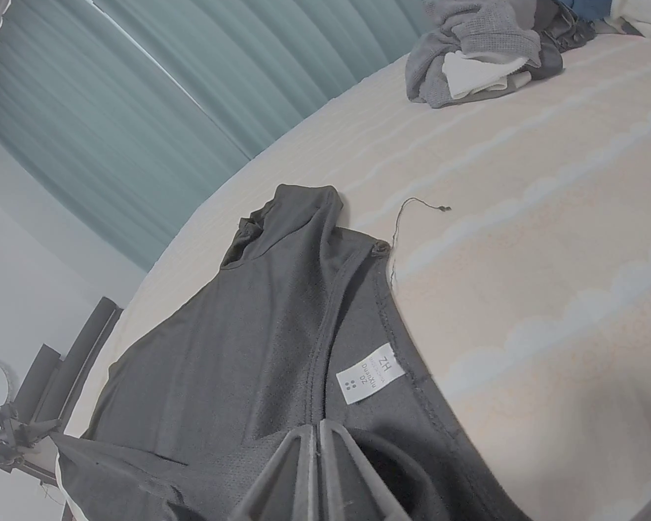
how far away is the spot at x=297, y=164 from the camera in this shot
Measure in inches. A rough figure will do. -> 20
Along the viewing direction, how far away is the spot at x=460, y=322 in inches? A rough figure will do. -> 4
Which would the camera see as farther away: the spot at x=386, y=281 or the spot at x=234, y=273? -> spot at x=234, y=273
